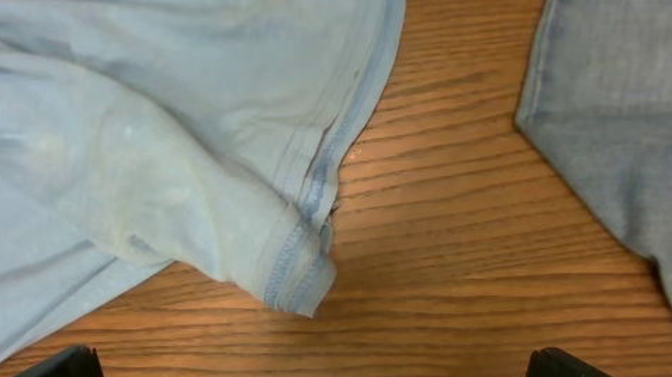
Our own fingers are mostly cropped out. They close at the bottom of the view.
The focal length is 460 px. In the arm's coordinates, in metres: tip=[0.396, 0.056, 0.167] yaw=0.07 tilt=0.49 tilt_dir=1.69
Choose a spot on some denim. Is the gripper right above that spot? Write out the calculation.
Denim: at (640, 121)
Where the gripper would land: (321, 281)
Error right in the image ≈ 0.176 m
Error up in the image ≈ 0.090 m
Image right, in the arm's axes = (cos(yaw), sin(yaw)) = (cos(0.07), sin(0.07)) = (0.998, 0.070)
Image up, in the arm's axes = (-sin(yaw), cos(yaw)) = (-0.070, 0.998)
Move = error right × image right + error up × image up = 0.176 × (0.998, 0.070) + 0.090 × (-0.070, 0.998) = (0.169, 0.102) m
Target = tip + move = (0.396, 0.056) + (0.169, 0.102) = (0.565, 0.158) m
Length of the move = √(0.169² + 0.102²) = 0.197 m
Lined up (within 0.02 m)? 0.197 ≥ 0.02, so no
